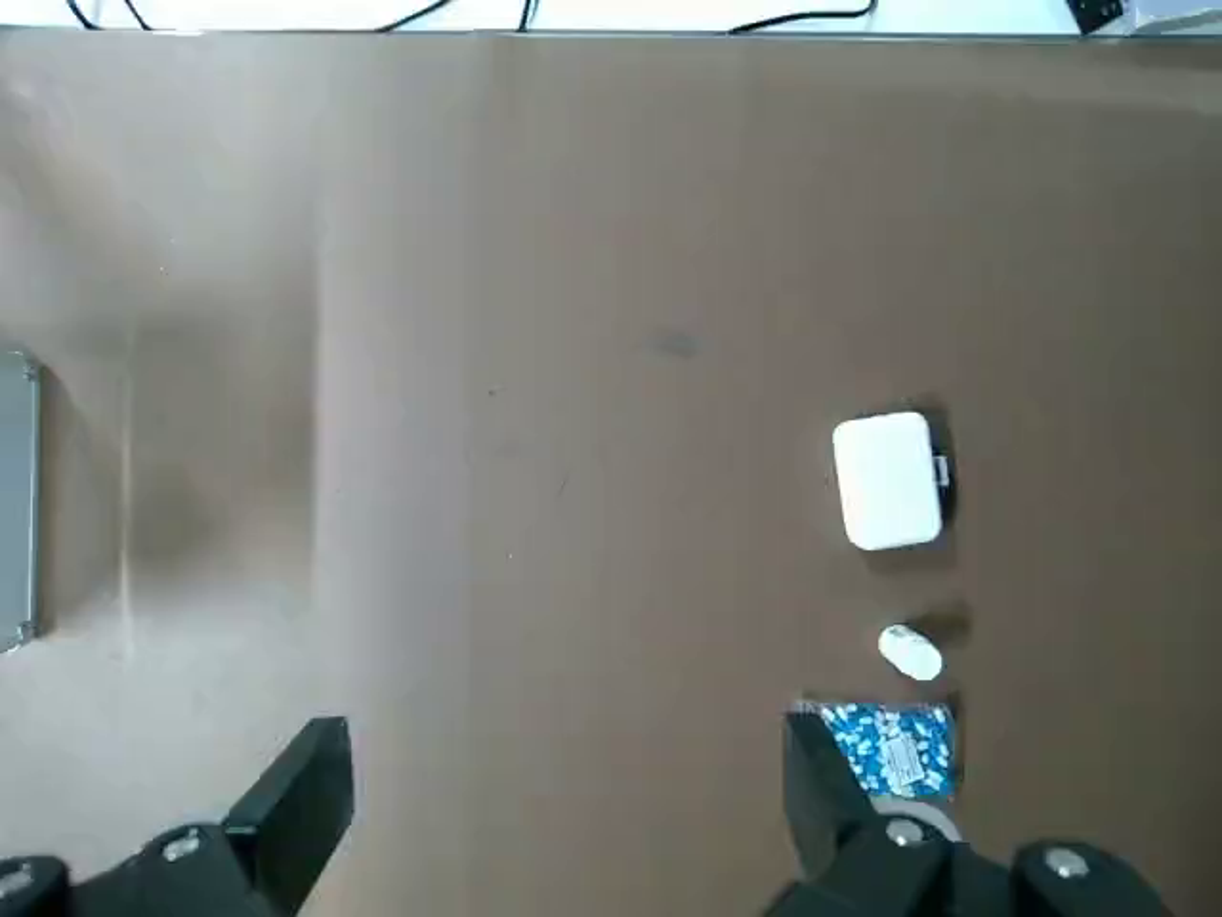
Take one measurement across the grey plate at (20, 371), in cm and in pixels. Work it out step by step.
True size ≈ 24.3 cm
Opposite edges: (20, 354), (20, 644)
Size in pixels = 644 − 354 = 290 px
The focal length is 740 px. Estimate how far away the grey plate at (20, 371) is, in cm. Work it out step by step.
Depth = focal length × true size ÷ size in pixels = 740 × 24.3 ÷ 290 = 62.0 cm
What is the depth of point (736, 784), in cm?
64.2
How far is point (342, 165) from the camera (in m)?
0.622
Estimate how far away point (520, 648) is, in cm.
63.7
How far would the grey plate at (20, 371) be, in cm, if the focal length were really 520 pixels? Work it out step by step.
Depth = focal length × true size ÷ size in pixels = 520 × 24.3 ÷ 290 = 43.6 cm
